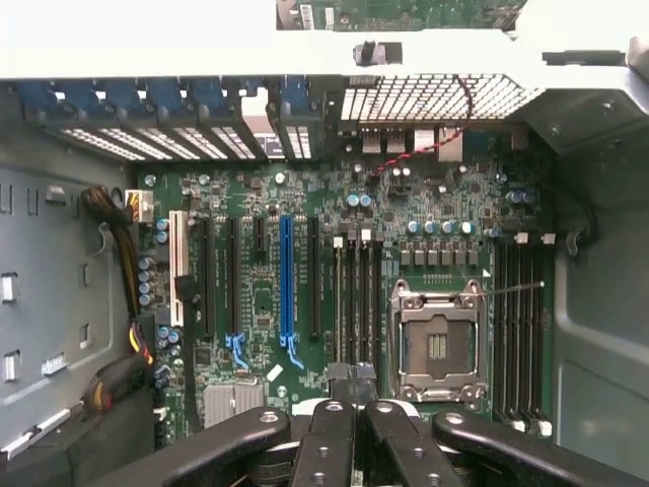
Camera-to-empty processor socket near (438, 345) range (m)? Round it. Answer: About 0.31 metres
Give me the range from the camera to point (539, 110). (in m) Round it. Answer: About 0.24 metres
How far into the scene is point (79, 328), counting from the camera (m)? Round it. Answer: About 0.25 metres
